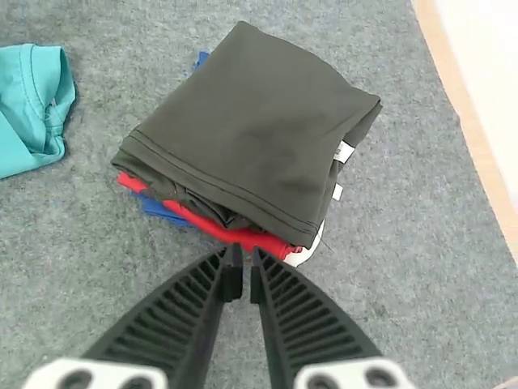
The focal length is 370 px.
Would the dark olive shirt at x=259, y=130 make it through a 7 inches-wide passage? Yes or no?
Yes
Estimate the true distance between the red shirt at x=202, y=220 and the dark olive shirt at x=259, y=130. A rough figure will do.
Roughly 3 inches
